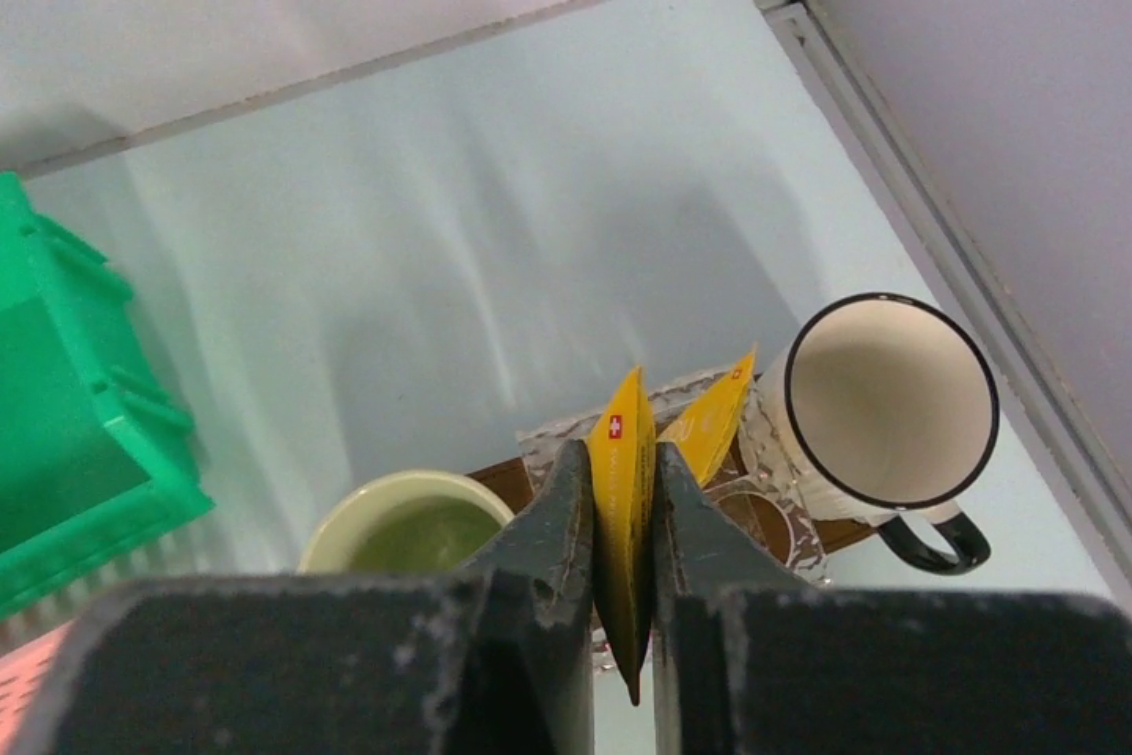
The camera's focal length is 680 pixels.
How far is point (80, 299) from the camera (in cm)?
31.7
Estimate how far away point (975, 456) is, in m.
0.264
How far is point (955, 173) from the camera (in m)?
0.466
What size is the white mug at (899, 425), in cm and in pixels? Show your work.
Physical size ≈ 9.1 cm
Edges: (773, 364), (985, 467)
Apparent size = √((985 − 773)² + (467 − 364)²) = 236 px
